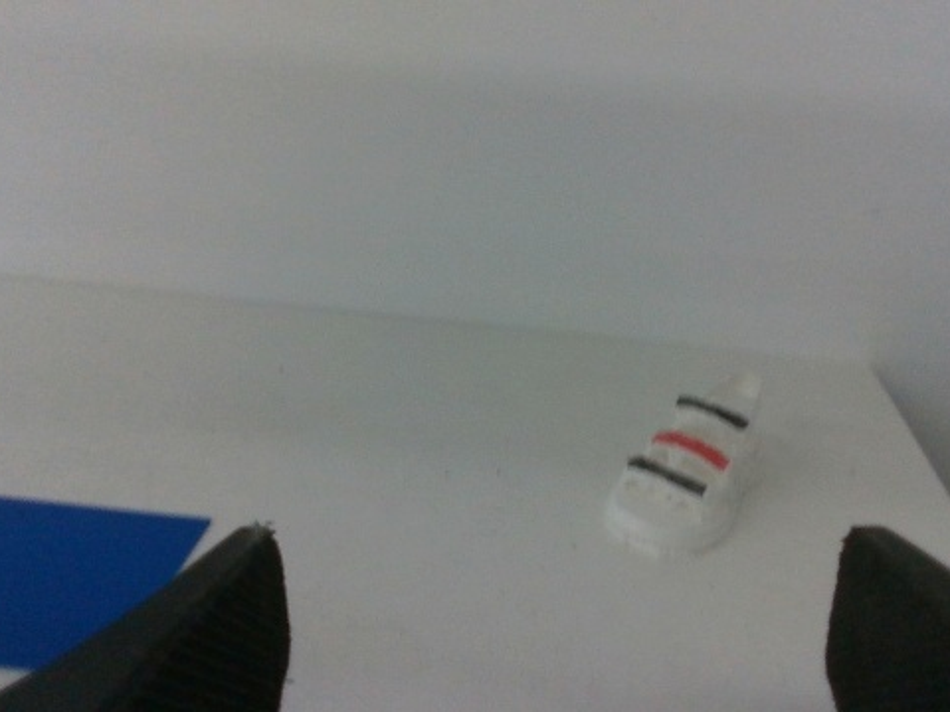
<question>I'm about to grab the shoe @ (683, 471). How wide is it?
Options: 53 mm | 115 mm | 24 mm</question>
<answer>53 mm</answer>
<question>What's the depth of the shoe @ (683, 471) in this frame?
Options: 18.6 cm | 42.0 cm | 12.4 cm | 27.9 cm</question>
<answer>42.0 cm</answer>
